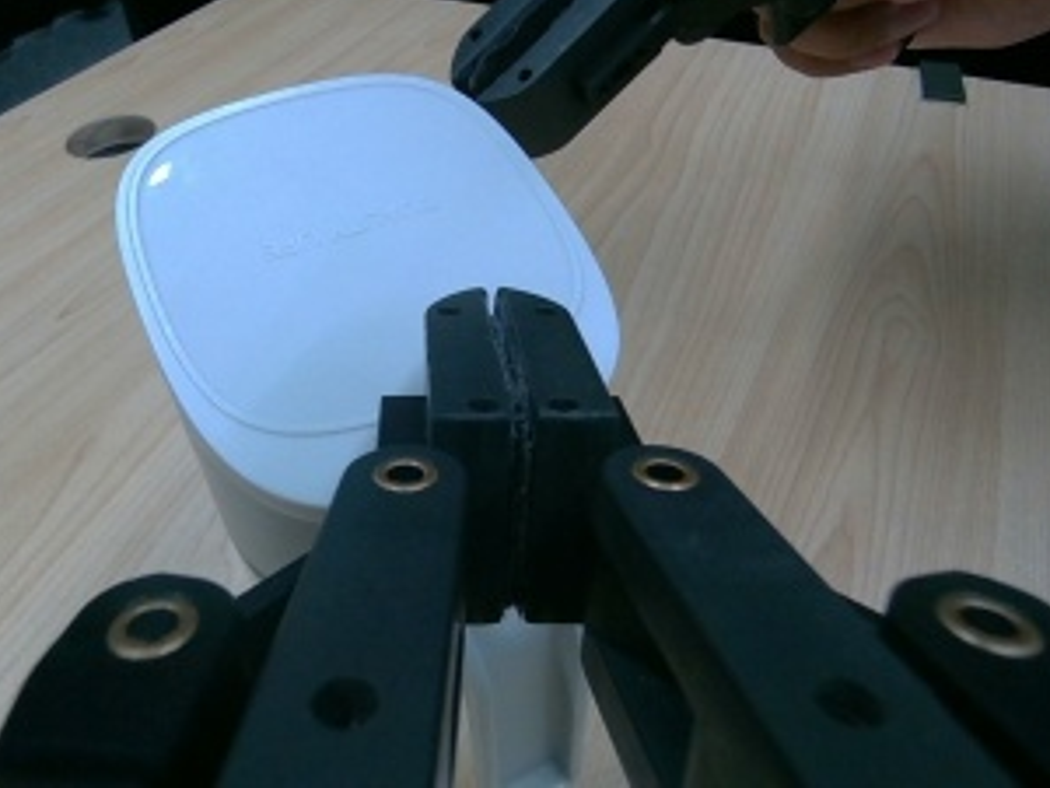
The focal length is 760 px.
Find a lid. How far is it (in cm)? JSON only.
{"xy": [341, 201], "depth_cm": 14.3}
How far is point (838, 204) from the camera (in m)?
0.348
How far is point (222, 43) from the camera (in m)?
0.516
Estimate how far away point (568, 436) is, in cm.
8.4
